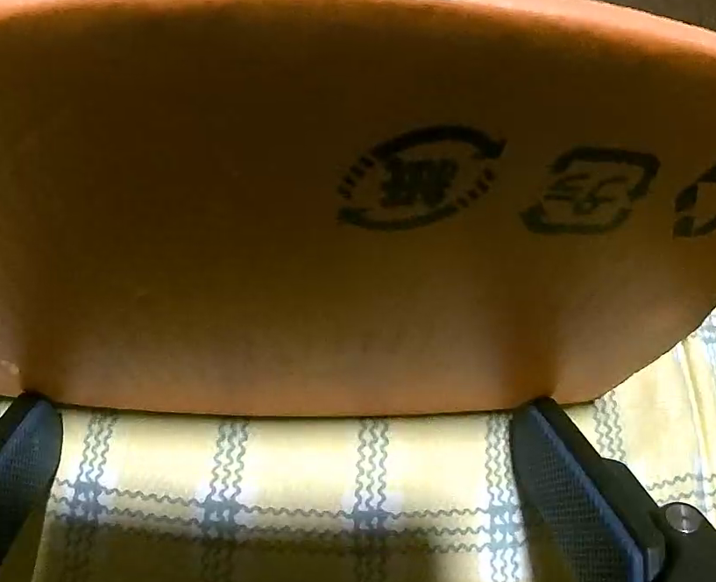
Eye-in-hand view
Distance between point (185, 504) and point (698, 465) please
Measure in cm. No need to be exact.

It's about 12 cm.

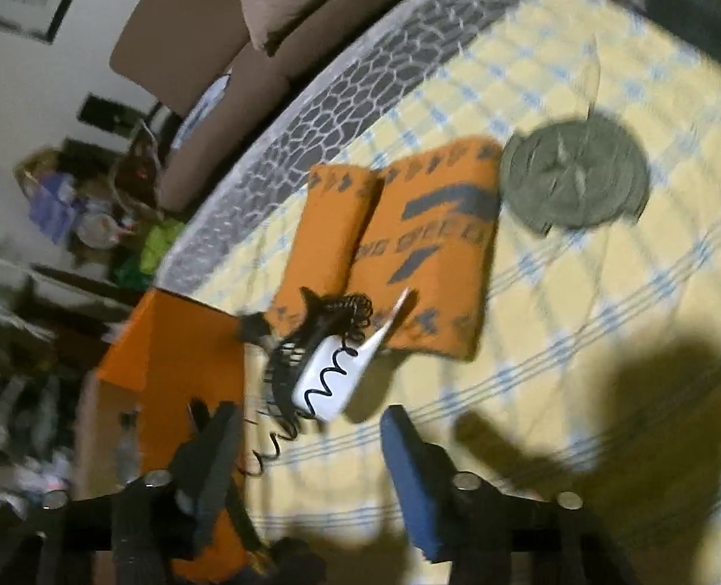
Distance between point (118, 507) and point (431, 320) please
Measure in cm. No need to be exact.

It's about 14 cm.

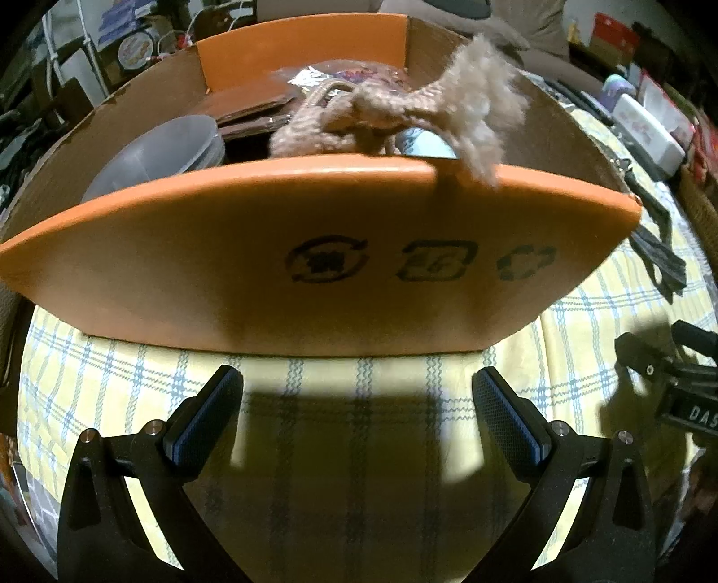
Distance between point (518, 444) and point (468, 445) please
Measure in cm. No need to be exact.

It's about 4 cm.

